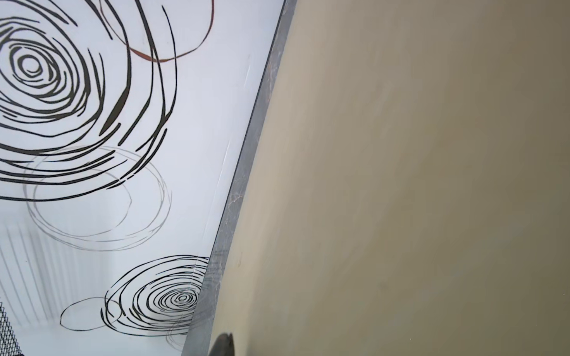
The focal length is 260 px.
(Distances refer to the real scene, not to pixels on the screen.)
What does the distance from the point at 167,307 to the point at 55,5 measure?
0.57 metres

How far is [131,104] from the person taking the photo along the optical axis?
30.8 cm

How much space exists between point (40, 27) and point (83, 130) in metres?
0.10

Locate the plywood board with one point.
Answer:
(456,207)

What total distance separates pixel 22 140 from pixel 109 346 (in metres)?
0.55

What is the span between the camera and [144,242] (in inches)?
17.38

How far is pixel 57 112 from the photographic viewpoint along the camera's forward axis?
27.7 centimetres

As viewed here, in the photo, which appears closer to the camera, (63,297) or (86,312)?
(63,297)

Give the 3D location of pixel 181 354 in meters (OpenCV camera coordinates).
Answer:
(-0.322, 0.511, 0.737)

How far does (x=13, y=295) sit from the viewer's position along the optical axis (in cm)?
37.9

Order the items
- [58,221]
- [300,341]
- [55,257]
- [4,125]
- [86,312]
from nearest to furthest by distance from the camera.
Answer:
[300,341] → [4,125] → [58,221] → [55,257] → [86,312]

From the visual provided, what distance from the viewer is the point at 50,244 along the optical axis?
36.1 centimetres

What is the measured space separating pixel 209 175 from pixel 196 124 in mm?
86

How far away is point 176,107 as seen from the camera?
33.3 centimetres

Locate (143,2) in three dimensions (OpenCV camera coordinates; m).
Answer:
(-0.145, -0.165, 0.262)

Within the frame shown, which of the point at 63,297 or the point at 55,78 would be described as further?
the point at 63,297

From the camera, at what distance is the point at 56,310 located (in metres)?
0.44

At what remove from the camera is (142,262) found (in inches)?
18.36
